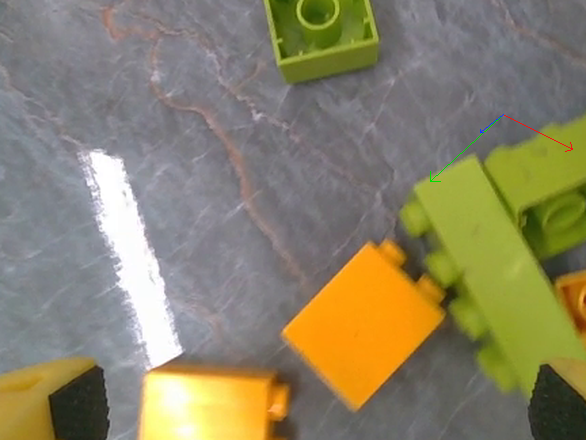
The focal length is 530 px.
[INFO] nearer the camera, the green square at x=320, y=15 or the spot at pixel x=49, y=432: the spot at pixel x=49, y=432
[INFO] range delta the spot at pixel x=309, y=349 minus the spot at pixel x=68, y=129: -0.035 m
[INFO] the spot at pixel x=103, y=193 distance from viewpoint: 0.188 m
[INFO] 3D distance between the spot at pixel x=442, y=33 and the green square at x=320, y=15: 0.043 m
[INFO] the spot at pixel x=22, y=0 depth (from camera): 0.198 m
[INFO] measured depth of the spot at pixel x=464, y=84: 0.174 m
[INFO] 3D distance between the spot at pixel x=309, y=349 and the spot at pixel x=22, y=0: 0.166 m
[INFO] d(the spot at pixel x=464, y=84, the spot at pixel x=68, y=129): 0.140 m
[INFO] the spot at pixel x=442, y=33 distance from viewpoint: 0.176 m
